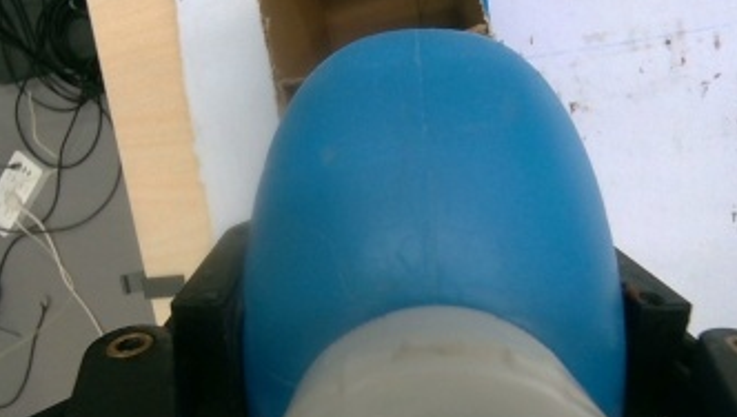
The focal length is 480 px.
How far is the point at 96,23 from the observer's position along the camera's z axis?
42.4 cm

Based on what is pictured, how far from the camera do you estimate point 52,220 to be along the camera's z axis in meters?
1.179

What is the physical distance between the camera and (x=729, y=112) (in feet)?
1.141

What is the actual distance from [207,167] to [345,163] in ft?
1.201

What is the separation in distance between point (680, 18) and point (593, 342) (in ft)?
1.195

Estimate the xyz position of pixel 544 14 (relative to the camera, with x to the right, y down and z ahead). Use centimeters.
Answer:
(12.8, -14.1, 35.5)

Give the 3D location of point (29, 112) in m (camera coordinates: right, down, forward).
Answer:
(-0.811, -0.231, 1.137)

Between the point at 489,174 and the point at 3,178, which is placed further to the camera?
the point at 3,178

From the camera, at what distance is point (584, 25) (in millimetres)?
352

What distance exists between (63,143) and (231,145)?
96.1 cm

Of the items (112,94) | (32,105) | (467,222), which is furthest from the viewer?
(32,105)

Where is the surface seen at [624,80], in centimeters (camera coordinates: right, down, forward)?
(18.6, -9.3, 35.4)

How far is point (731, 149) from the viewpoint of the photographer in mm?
351

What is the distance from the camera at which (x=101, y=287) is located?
46.92 inches

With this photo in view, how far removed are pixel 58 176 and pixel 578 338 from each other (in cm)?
134.4

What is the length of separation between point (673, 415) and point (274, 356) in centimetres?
6.0

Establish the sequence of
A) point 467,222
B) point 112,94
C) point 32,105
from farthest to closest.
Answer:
1. point 32,105
2. point 112,94
3. point 467,222

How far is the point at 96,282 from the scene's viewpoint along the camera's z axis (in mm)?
1192

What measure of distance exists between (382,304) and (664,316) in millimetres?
43

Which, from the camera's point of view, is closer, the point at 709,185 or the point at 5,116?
the point at 709,185

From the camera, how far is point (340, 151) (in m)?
0.075

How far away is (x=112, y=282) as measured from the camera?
1186 millimetres

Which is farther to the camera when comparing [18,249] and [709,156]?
[18,249]
